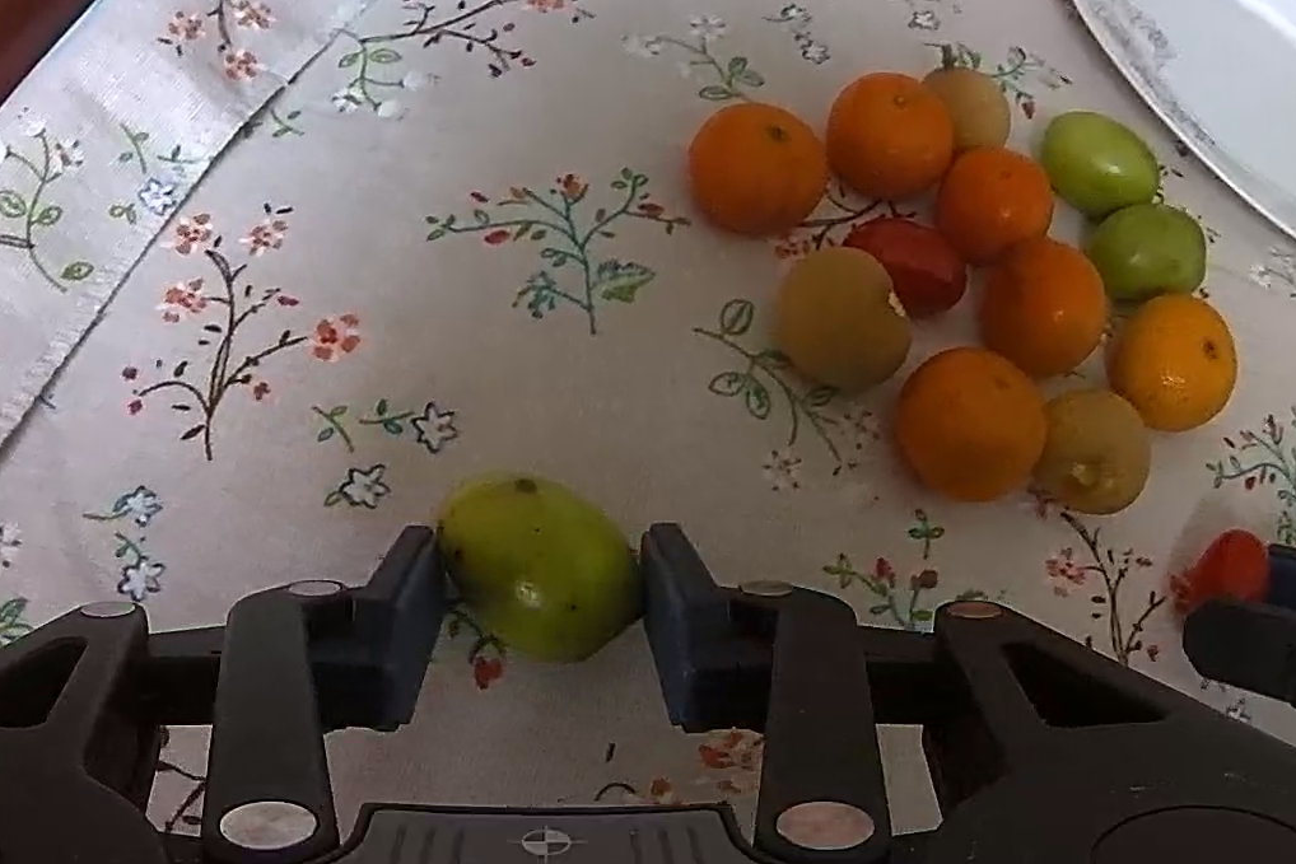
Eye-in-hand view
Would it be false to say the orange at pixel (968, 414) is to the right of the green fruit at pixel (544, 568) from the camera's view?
no

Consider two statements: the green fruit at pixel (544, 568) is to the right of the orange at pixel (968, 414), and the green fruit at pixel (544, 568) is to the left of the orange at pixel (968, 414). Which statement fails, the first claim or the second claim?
the first claim

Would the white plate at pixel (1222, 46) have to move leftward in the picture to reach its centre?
yes

